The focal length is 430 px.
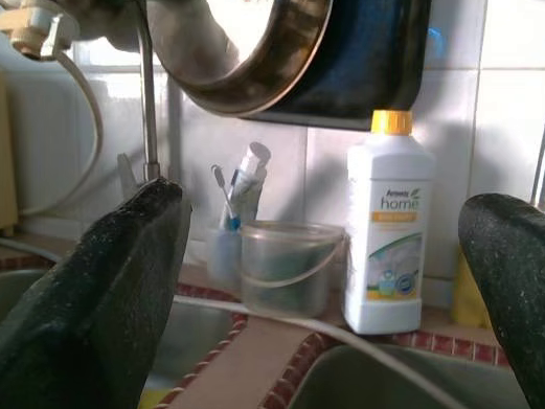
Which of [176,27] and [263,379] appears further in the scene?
[176,27]

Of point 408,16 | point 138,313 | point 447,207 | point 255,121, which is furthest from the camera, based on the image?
point 255,121

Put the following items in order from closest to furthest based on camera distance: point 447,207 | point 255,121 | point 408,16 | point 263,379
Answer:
point 263,379 → point 408,16 → point 447,207 → point 255,121

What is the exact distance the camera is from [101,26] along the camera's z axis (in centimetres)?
53.8

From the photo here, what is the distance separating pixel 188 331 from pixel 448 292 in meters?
0.311

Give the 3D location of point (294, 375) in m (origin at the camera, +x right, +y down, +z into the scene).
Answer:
(0.019, 0.149, 0.377)

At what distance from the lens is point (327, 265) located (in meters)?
0.436

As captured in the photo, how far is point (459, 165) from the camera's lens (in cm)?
45.4

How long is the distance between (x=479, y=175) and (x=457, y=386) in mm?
217

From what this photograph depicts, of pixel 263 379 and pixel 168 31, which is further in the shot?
pixel 168 31

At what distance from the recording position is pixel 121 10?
528mm

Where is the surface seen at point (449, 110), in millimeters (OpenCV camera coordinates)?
(193, -103, 448)

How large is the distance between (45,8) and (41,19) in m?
0.012

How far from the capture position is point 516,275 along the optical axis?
7.7 centimetres

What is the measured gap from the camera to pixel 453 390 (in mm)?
413

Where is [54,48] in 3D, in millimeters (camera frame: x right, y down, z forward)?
(-202, -145, 390)

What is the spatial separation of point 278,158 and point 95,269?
48.2cm

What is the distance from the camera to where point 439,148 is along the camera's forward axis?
459 millimetres

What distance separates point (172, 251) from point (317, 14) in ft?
1.263

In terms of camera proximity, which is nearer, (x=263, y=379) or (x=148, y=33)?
(x=263, y=379)

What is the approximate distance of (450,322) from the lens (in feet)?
1.490

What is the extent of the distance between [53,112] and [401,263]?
579 mm

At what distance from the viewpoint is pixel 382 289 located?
0.419m
